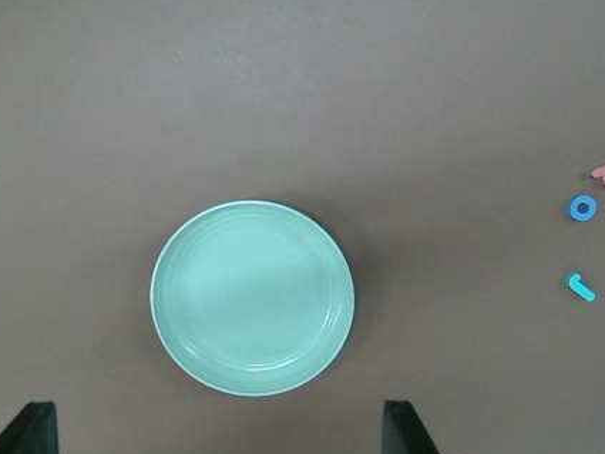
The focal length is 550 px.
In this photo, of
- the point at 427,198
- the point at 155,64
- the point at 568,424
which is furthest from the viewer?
the point at 568,424

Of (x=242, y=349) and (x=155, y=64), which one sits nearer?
(x=155, y=64)

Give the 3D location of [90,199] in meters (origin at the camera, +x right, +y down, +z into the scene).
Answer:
(-0.212, -0.027, 0.535)

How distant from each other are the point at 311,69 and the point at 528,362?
366 millimetres

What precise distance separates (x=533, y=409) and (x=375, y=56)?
39.3 centimetres

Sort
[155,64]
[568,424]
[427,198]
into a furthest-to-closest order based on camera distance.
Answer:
[568,424] > [427,198] > [155,64]

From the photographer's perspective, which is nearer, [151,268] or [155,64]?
[155,64]

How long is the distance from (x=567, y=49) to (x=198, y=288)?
41.7cm

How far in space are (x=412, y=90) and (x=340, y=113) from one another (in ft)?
0.23

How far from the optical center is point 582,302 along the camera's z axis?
572 mm

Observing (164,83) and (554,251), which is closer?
(164,83)

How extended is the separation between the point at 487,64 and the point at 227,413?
0.43 metres

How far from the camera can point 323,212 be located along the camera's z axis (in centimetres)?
54.6

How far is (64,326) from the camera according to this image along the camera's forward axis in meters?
0.56

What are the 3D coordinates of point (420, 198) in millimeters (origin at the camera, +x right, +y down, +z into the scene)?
(113, -28, 546)

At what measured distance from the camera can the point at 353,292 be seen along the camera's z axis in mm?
535

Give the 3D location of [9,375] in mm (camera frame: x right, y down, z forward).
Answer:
(-313, 158, 568)

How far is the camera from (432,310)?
56.8 cm

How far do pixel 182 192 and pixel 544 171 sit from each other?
34.9 centimetres

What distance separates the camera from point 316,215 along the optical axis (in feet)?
1.79

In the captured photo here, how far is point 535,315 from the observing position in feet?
1.88

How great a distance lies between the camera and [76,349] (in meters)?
0.56

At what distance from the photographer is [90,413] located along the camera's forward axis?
22.79 inches
